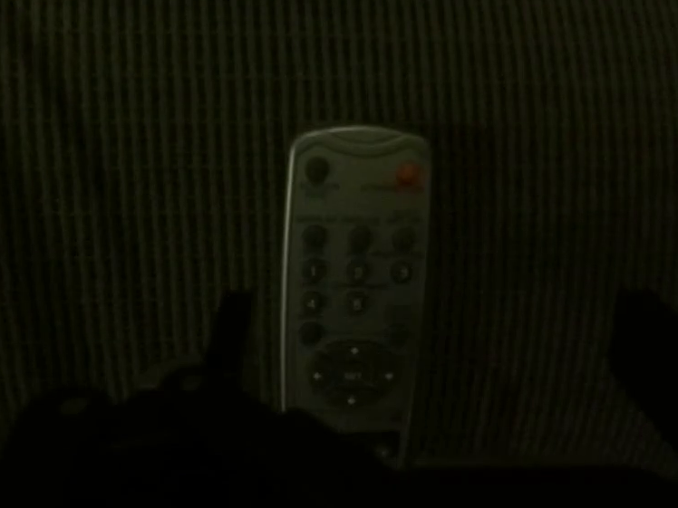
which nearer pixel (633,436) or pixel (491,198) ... Pixel (491,198).
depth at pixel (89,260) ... 209 mm.
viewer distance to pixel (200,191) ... 206 mm.
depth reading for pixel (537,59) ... 218 mm.
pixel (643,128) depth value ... 222 mm.
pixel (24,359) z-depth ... 219 mm.
